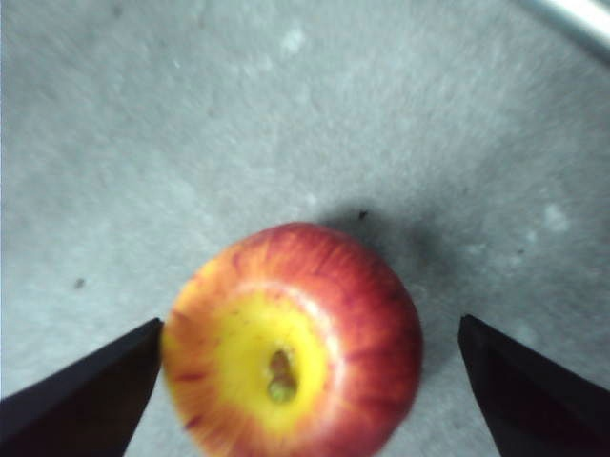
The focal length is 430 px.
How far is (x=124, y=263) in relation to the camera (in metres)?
0.180

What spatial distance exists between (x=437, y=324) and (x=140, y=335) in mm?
101

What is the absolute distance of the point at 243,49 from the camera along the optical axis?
182 millimetres

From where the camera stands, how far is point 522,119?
161 mm

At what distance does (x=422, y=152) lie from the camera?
165 mm

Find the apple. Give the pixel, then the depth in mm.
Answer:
(294, 354), 104 mm

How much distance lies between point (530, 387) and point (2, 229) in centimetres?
21.2

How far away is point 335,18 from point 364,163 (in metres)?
0.063

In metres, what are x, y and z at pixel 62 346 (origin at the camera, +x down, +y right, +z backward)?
(0.050, -0.104, -0.180)

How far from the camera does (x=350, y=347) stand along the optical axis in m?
0.099

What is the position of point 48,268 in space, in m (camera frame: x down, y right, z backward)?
(0.018, -0.113, -0.185)

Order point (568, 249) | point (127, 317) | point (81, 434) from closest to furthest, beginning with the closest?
1. point (81, 434)
2. point (568, 249)
3. point (127, 317)

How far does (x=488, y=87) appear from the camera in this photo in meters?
0.164

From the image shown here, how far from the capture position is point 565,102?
159 mm

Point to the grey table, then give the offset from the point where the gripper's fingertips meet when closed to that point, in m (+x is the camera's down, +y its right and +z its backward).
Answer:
(143, 143), offset (-0.066, -0.073, -0.062)

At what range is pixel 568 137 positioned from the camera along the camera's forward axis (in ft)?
0.516

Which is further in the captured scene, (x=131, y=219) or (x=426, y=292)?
(x=131, y=219)

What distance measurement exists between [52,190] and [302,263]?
0.142m

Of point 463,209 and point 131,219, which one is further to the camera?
point 131,219
